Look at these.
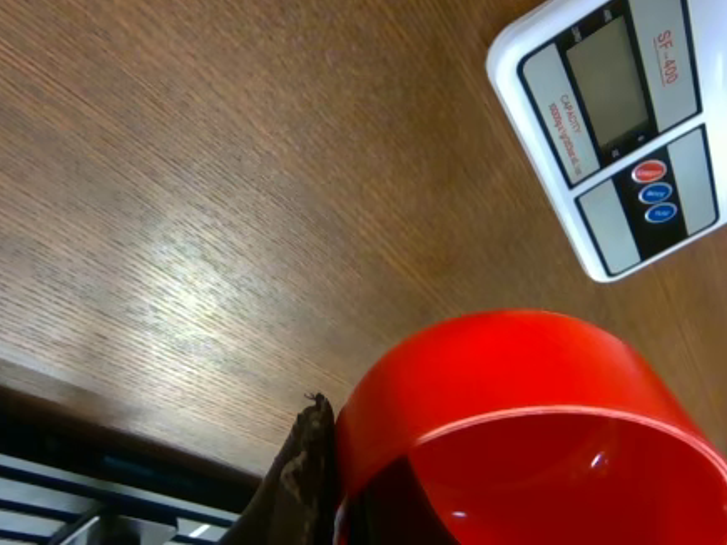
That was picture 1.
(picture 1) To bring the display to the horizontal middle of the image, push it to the left.
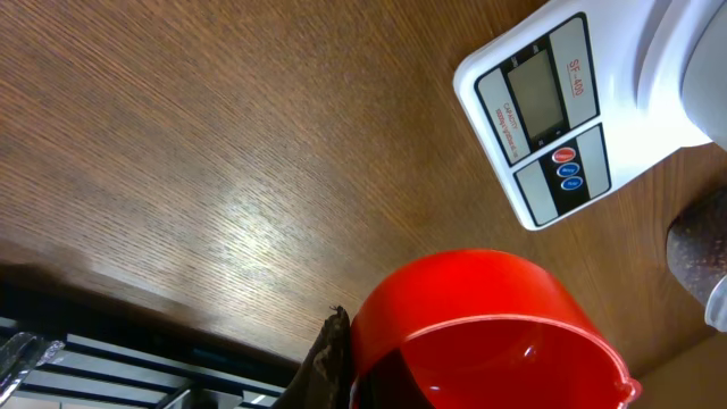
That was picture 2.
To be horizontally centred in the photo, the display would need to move left.
